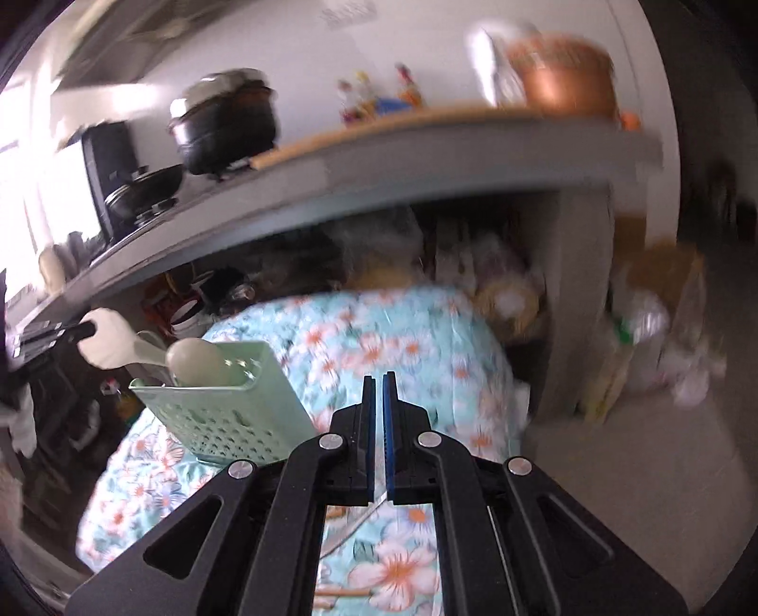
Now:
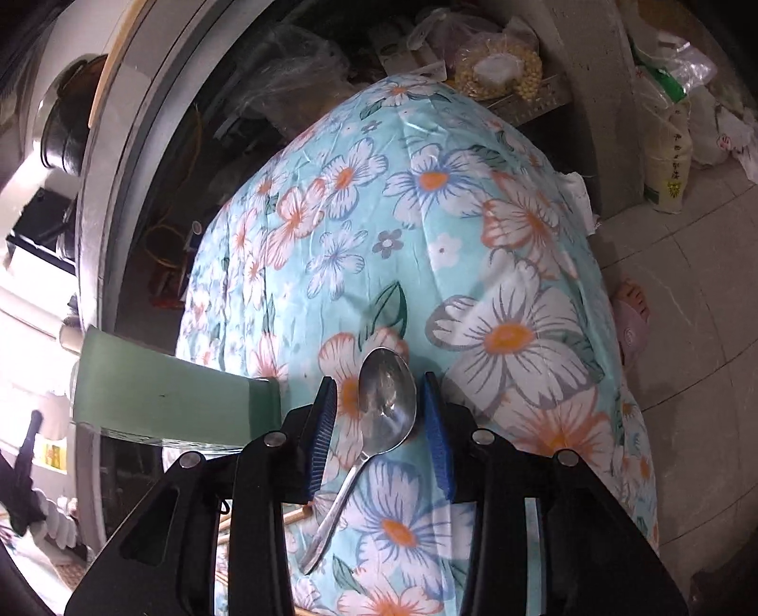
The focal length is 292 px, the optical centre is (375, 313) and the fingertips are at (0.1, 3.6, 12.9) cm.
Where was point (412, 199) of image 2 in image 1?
[450, 378]
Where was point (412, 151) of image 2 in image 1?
[454, 353]
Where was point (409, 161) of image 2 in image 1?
[452, 358]
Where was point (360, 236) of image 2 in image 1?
[418, 384]
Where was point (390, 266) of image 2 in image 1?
[433, 404]
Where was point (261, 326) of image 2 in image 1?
[326, 402]
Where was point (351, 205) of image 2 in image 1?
[417, 369]
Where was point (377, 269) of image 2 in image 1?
[426, 403]
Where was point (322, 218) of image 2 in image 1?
[395, 364]
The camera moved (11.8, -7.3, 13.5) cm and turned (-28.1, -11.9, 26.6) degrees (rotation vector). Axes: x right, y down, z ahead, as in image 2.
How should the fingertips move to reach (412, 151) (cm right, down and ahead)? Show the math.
In image 1: (454, 353)
Lens distortion: large, but it mostly cancels out here
Corrected for the turn = (454, 353) rotated by (28.1, 11.9, -26.6) degrees = (509, 142)
Parallax in x = 509 − 412 = 97 px
Pixels from centre = 509 − 375 = 134 px
Depth = (focal length × move right − pixels from centre × move ahead) ÷ parallax = (292 × 11.8 − 134 × 13.5) ÷ 97 = (3445.6 − 1809) ÷ 97 = 1636.6 ÷ 97 = 16.9 cm
Right of the camera ≈ 2.4 cm
Down from the camera ≈ -10.5 cm
Offset = (right, down, depth) − fingertips = (2.4, -10.5, 16.9) − (0.1, 3.6, 12.9) = (2.3, -14.1, 4.0) cm
Between the fingers? no
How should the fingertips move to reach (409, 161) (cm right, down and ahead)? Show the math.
In image 1: (452, 358)
Lens distortion: large, but it mostly cancels out here
Corrected for the turn = (452, 358) rotated by (28.1, 11.9, -26.6) degrees = (508, 149)
Parallax in x = 508 − 409 = 99 px
Pixels from centre = 508 − 375 = 133 px
Depth = (focal length × move right − pixels from centre × move ahead) ÷ parallax = (292 × 11.8 − 133 × 13.5) ÷ 99 = (3445.6 − 1795.5) ÷ 99 = 1650.1 ÷ 99 = 16.7 cm
Right of the camera ≈ 2.1 cm
Down from the camera ≈ -9.6 cm
Offset = (right, down, depth) − fingertips = (2.1, -9.6, 16.7) − (0.1, 3.6, 12.9) = (2.0, -13.2, 3.8) cm
Between the fingers? no
